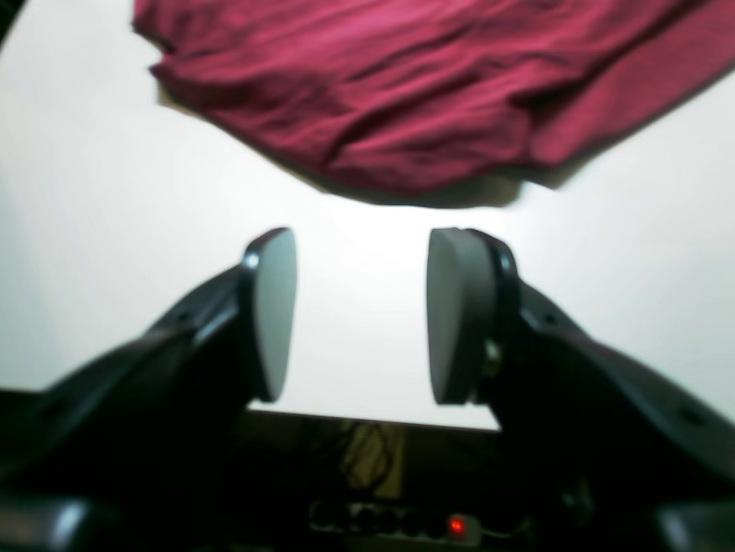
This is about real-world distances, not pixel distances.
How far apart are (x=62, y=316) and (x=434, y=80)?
0.836 feet

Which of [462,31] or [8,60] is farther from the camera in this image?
[8,60]

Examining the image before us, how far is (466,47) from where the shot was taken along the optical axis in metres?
0.222

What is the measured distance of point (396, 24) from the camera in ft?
0.776

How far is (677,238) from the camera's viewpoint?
7.31 inches

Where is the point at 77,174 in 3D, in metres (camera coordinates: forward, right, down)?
(0.289, -0.203, -0.071)

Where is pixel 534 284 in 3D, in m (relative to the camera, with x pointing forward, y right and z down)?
(0.193, 0.077, 0.004)

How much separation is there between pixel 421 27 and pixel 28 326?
29.3 centimetres

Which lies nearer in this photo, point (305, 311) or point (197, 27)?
point (305, 311)

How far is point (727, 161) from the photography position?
0.632 feet

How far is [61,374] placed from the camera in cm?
23.6

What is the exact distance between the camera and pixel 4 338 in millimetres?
254

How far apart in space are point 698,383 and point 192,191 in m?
0.278

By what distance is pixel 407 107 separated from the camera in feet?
0.722

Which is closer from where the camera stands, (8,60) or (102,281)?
(102,281)

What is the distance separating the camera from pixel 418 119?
0.216m

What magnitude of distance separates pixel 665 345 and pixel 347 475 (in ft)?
2.584

